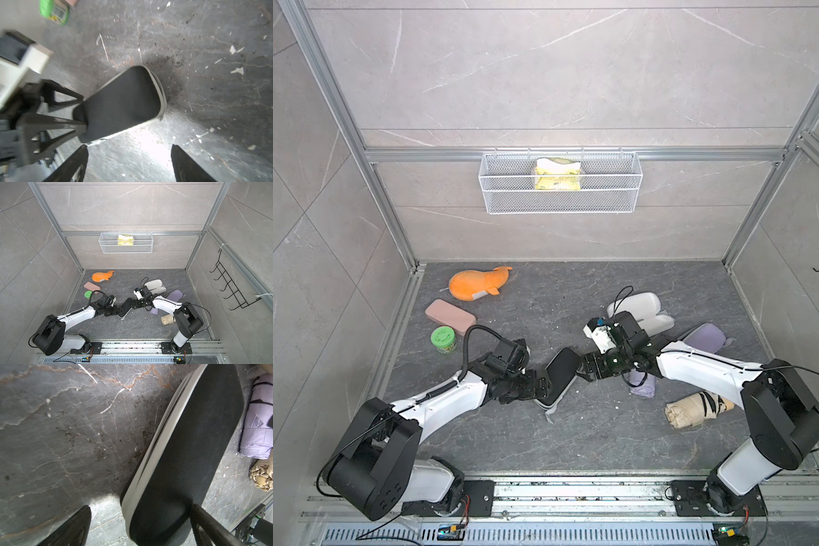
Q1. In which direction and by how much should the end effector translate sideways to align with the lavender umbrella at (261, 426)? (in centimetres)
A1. 23.4 right

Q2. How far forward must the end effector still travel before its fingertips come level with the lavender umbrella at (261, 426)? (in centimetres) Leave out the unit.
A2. 14.3

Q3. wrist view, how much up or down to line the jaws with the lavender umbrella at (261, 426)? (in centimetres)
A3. 3.5 up

